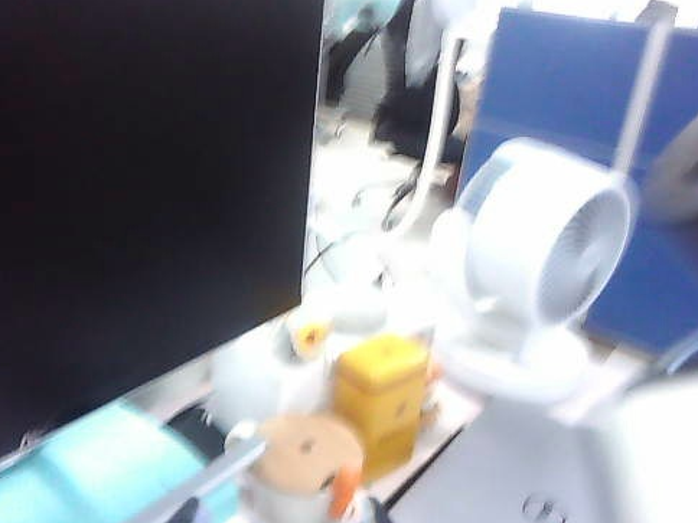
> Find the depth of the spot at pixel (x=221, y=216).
49.3 centimetres.
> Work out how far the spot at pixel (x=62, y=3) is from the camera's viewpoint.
34.3 centimetres or so.
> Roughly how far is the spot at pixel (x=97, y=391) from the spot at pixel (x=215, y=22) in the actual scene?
roughly 26.0 centimetres
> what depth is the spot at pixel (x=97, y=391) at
Estimated at 44.8 centimetres.
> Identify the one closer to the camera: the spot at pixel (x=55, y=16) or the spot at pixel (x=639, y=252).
Going with the spot at pixel (x=55, y=16).
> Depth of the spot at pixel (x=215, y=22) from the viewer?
Estimated at 42.9 centimetres.
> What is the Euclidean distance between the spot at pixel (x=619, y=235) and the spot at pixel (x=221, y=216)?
roughly 55.0 centimetres
